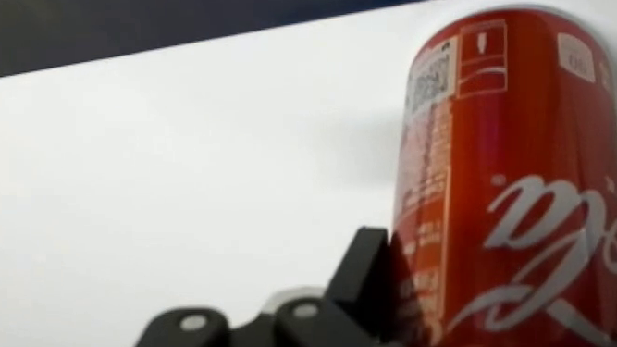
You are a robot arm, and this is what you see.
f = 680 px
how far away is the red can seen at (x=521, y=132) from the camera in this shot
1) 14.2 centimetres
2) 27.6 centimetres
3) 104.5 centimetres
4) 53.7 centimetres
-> 1
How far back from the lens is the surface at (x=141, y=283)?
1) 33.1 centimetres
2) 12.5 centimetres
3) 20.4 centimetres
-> 1
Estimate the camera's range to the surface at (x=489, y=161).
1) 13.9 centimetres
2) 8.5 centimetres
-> 1
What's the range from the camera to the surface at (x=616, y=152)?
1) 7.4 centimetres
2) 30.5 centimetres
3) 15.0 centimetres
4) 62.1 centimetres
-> 3
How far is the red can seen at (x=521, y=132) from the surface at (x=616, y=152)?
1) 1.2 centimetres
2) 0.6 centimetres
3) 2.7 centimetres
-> 3
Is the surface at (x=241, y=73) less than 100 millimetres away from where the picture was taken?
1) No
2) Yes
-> 1
